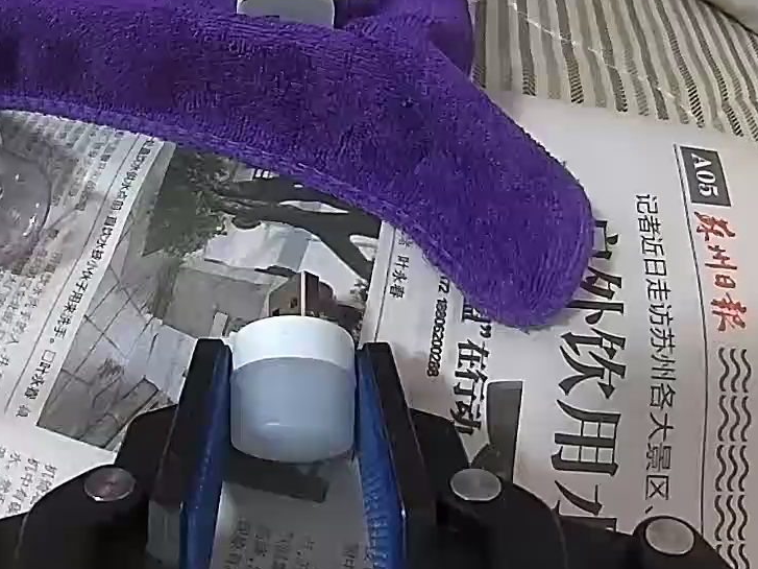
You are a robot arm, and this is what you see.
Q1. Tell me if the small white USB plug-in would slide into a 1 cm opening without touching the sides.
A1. no

